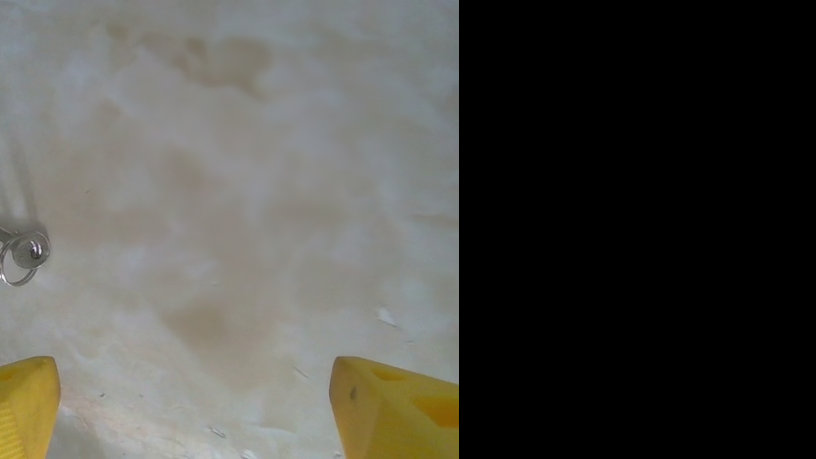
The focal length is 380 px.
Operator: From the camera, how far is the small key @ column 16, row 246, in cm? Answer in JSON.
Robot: {"estimate_cm": 16.2}
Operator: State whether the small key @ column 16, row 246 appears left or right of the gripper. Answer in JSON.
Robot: {"estimate": "left"}
